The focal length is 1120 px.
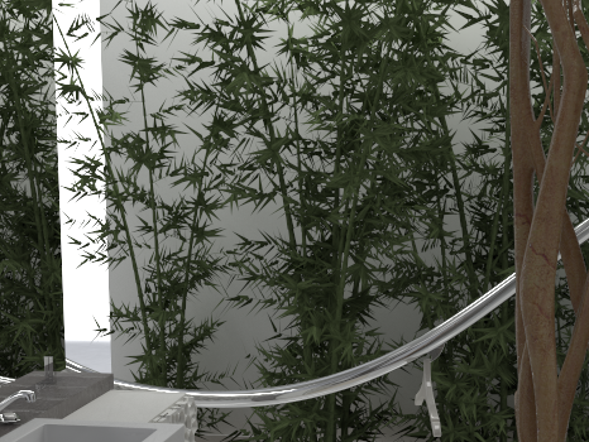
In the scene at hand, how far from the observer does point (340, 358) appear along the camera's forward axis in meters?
5.13

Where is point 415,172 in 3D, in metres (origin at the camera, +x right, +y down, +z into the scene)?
(0.56, -0.23, 5.23)

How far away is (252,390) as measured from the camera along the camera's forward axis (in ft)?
12.4

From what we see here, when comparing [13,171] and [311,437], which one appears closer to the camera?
[13,171]

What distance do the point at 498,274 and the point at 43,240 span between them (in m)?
2.47

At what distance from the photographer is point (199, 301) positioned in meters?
6.29

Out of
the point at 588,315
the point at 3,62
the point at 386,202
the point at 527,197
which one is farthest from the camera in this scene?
the point at 386,202

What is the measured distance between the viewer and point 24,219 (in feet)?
9.85

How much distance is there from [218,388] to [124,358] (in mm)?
576

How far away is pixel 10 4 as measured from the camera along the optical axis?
2.93 m

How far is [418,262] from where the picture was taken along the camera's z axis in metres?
5.25

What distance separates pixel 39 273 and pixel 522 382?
1549 millimetres

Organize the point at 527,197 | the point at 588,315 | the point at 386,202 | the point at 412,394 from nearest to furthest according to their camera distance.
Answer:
the point at 588,315 < the point at 527,197 < the point at 386,202 < the point at 412,394

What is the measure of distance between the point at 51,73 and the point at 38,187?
33 centimetres

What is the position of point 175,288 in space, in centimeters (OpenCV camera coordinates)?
(-61, 35, 576)

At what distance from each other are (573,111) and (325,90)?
13.8 feet

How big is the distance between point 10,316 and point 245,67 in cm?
251

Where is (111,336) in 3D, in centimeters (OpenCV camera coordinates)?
(-105, 66, 642)

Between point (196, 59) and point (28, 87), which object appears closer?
point (28, 87)

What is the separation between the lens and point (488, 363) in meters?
5.02

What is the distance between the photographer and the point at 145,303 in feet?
20.8

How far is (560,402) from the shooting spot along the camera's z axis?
1.94m

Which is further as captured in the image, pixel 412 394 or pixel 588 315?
pixel 412 394
